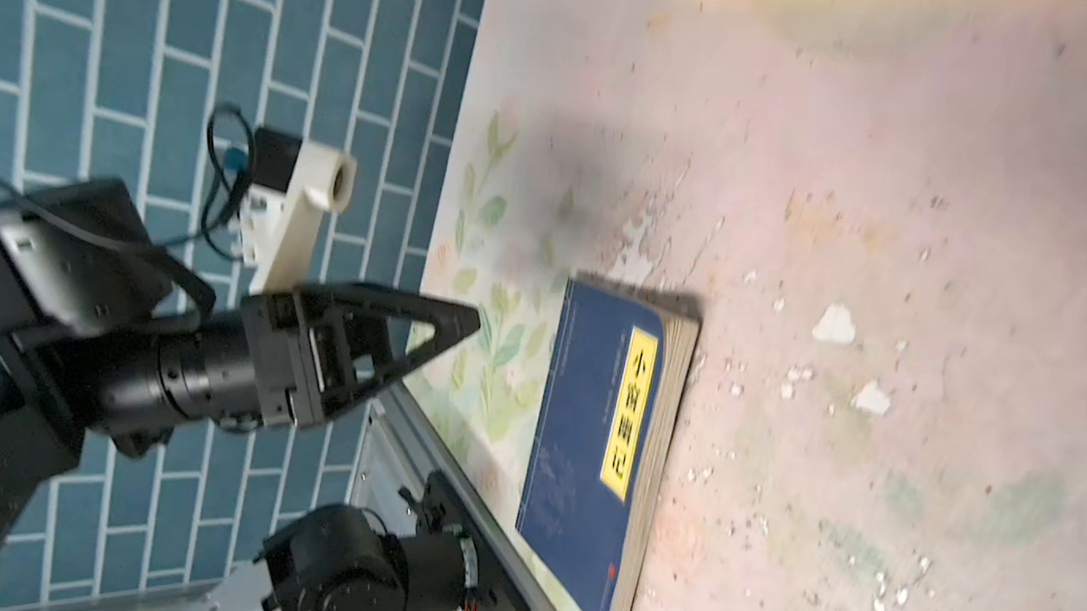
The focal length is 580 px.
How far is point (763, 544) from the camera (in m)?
0.29
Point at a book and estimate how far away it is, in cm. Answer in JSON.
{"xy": [626, 336], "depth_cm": 35.5}
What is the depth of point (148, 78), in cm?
50.9
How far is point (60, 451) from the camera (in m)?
0.27
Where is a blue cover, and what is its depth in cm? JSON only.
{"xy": [574, 515], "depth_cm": 38.3}
